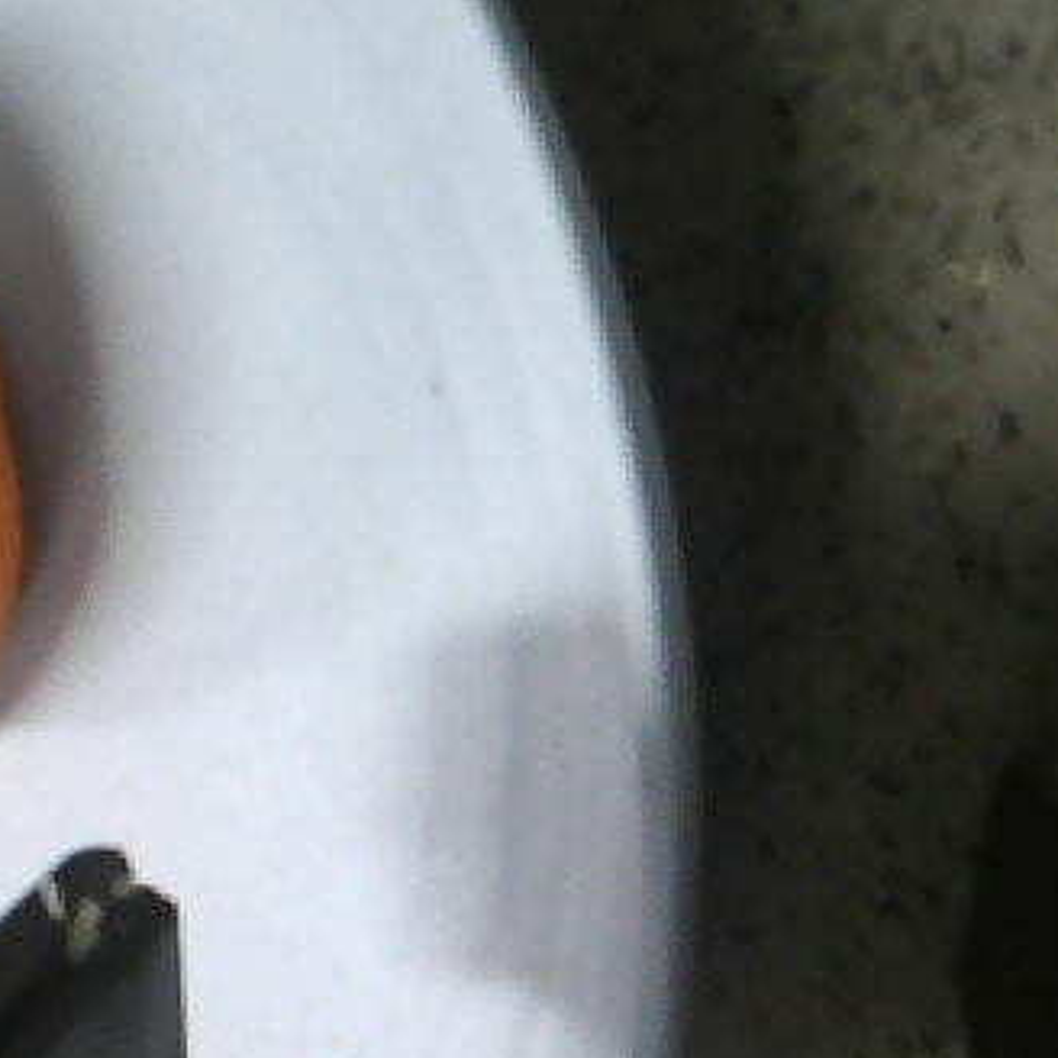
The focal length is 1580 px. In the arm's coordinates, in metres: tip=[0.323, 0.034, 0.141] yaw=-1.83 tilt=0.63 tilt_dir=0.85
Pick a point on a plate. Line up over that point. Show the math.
Plate: pixel (162, 43)
Going straight down, the gripper lands at: (657, 904)
Offset right in the picture ≈ -0.056 m
Offset up in the picture ≈ 0.075 m
Picture right, in the arm's axes = (cos(yaw), sin(yaw)) = (cos(-1.83), sin(-1.83)) = (-0.256, -0.967)
Picture up, in the arm's axes = (-sin(yaw), cos(yaw)) = (0.967, -0.256)
Move = offset right * picture right + offset up * picture up = -0.056 * (-0.256, -0.967) + 0.075 * (0.967, -0.256) = (0.087, 0.035) m
New position = tip + move = (0.323, 0.034) + (0.087, 0.035) = (0.410, 0.069) m
Distance to move = sqrt(0.087^2 + 0.035^2) = 0.094 m
Already lined up (within 0.02 m)? 0.094 >= 0.02, so no
